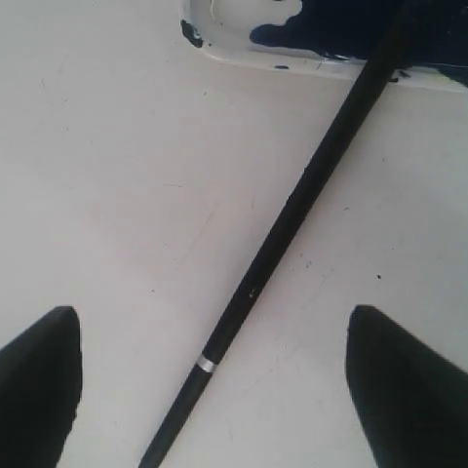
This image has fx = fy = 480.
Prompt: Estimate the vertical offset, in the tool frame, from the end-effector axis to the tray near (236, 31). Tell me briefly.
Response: It's 3 inches up in the gripper's frame.

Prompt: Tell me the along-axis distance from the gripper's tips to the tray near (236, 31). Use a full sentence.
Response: The approach-axis offset between the TCP and the tray near (236, 31) is 7 inches.

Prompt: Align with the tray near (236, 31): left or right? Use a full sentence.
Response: To center on the tray near (236, 31), the arm must translate right.

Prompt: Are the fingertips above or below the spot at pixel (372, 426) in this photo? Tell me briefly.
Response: The fingertips appear above the spot at pixel (372, 426) in the photo.

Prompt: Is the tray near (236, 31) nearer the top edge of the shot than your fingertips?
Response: Yes.

